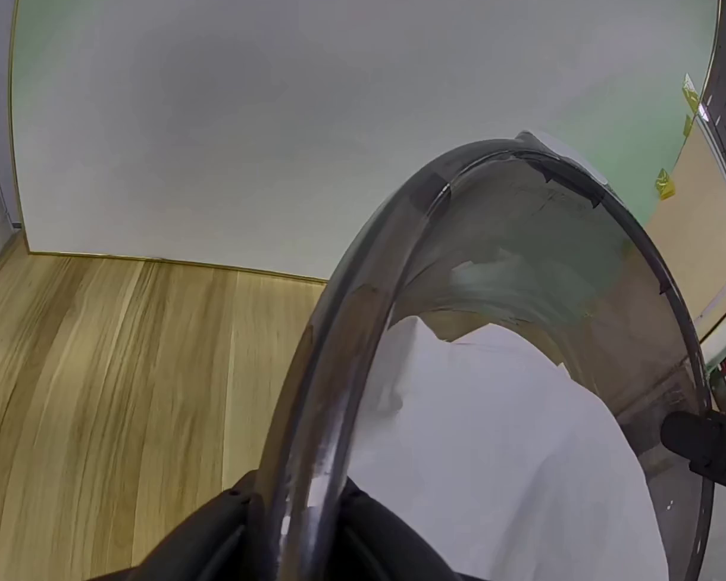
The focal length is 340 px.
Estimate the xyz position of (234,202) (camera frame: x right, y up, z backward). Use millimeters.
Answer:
(-162, 118, -410)

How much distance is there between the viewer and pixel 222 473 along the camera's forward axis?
0.270 meters

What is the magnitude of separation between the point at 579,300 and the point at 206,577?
0.297 metres

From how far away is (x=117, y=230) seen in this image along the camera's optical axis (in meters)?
0.376

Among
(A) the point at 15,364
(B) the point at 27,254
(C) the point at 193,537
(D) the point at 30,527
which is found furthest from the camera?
(B) the point at 27,254

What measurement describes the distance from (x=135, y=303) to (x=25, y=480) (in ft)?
0.837

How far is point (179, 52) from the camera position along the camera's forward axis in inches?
10.90

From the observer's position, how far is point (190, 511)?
23.1 cm

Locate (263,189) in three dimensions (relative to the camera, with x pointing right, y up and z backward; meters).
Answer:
(-0.122, 0.133, -0.411)

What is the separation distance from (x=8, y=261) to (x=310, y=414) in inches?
22.21

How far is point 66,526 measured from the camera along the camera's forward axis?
16.3cm

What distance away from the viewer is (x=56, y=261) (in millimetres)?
348

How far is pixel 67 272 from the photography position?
0.346m

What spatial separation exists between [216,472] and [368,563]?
0.280m

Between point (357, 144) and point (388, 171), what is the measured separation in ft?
0.187

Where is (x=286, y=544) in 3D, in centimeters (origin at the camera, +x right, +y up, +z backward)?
(-1.4, -5.5, -5.7)

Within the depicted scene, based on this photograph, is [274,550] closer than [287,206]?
Yes

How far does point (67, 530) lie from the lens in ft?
0.529

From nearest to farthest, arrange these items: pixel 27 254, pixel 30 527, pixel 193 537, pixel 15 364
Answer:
pixel 193 537
pixel 30 527
pixel 15 364
pixel 27 254

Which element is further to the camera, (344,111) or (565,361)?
(344,111)

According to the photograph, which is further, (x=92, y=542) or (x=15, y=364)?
(x=15, y=364)

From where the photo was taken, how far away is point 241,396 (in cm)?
34.0

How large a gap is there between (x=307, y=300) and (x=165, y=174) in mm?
264
